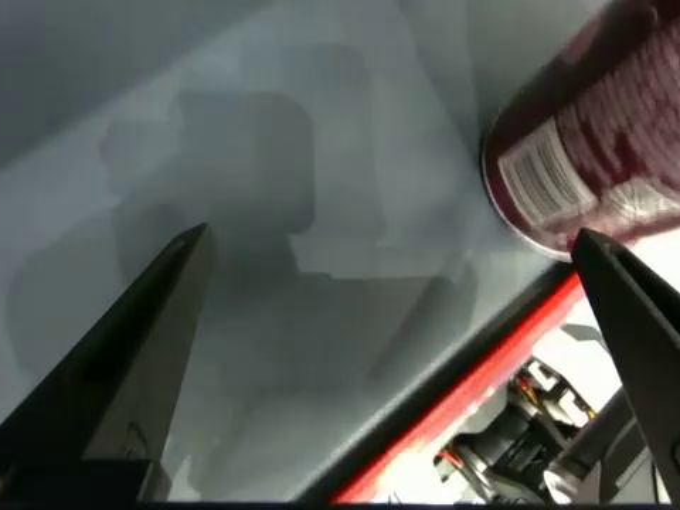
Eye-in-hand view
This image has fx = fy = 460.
Camera-to-point at (34, 115) range, in centimeters? Answer in JSON. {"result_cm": 16.9}
Camera distance of the point at (241, 200), in centimeters? Answer in JSON. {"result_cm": 16.9}
How far is it from the point at (34, 421) over to the point at (34, 115), in centimeters? Answer in JSON. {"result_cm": 13.6}
How far into the scene is the point at (469, 279), counting from the camera, in centimeters? Answer in JSON. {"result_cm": 16.9}
How far does the camera sit from the point at (34, 421), in centimeters? Answer in JSON. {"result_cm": 7.3}
